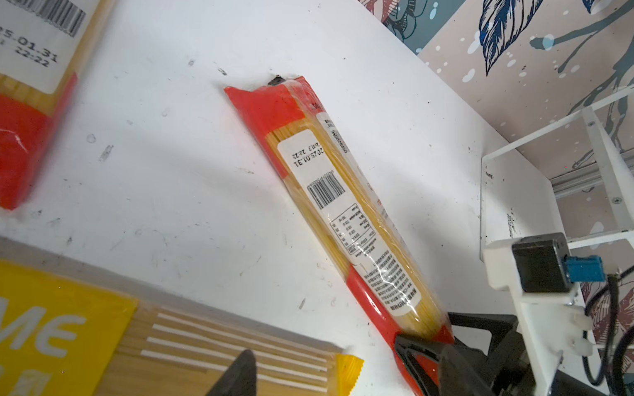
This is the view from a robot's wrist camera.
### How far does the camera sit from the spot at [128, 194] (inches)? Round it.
7

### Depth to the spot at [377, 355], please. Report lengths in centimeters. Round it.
24

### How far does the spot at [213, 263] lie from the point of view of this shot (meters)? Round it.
0.20

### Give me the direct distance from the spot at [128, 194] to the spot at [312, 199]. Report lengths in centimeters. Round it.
12

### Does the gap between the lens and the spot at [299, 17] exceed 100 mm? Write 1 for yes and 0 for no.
1

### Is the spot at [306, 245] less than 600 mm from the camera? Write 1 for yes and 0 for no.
1

